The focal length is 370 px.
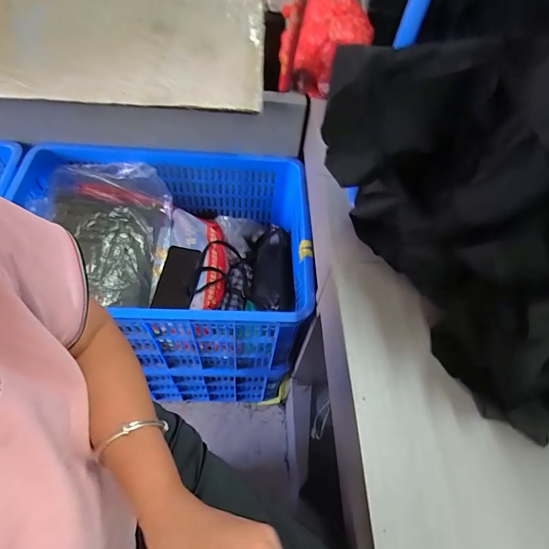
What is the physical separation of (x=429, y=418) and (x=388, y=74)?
15.38 inches

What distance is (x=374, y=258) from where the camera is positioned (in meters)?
0.557

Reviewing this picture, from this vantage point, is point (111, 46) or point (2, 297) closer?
point (2, 297)

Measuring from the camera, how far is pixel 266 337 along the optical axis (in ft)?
2.426

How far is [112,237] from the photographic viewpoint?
2.642 ft

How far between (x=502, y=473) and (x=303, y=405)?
0.576m

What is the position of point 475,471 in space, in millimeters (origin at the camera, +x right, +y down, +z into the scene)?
(232, 227, 432)

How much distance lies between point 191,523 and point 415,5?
57.7 cm

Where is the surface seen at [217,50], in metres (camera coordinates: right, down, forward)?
(-0.123, -0.487, 0.812)

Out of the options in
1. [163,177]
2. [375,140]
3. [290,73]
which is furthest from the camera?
[163,177]

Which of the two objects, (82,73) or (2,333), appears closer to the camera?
(2,333)

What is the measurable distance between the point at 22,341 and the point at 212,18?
88.2 centimetres

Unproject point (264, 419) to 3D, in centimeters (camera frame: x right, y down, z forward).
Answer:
(-2.9, 43.4, 112.1)

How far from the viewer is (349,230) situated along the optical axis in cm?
57.5

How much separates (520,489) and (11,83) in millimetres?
985

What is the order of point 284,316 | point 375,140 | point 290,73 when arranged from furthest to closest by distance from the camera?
1. point 290,73
2. point 284,316
3. point 375,140

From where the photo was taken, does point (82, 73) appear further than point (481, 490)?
Yes

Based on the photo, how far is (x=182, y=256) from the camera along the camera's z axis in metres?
0.883

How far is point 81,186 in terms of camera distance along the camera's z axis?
33.31 inches

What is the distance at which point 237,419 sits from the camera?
1.122 meters

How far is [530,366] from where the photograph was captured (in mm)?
380

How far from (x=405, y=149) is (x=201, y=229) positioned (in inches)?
23.31

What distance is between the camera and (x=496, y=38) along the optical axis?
36.0cm
